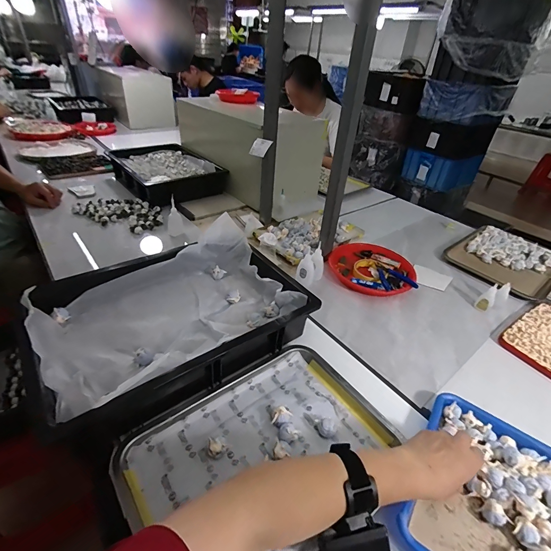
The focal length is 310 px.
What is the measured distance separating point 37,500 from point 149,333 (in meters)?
0.667

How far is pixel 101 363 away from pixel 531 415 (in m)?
0.736

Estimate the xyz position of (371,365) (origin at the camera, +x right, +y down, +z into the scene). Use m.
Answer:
(0.180, 0.169, 0.592)

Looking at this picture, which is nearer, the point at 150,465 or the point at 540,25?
the point at 150,465

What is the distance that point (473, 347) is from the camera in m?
0.645

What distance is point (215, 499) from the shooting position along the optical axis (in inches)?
11.23

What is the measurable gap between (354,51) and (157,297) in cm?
61.9

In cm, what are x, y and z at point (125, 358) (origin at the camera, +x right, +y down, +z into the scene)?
(-25.3, 14.0, 53.2)

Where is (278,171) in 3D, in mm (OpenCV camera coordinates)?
(14, -412, 1250)

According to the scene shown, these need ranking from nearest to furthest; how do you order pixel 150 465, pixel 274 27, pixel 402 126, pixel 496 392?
pixel 150 465 → pixel 496 392 → pixel 274 27 → pixel 402 126

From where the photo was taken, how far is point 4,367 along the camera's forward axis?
970 millimetres

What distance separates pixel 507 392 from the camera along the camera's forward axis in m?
0.572

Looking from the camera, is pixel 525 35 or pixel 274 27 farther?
pixel 525 35

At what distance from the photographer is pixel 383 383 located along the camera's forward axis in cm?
56.8

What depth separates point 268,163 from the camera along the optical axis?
0.974 meters

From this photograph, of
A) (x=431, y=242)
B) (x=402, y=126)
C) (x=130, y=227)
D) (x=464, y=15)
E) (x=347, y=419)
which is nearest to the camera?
(x=347, y=419)

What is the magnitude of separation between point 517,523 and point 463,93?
2.480 m

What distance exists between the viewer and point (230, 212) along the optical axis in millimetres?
1228

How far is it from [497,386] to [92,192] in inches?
81.07

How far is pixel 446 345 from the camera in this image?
650 mm

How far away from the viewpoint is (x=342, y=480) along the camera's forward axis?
12.59 inches

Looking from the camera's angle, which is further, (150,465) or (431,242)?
(431,242)

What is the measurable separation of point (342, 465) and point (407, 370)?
1.037 feet
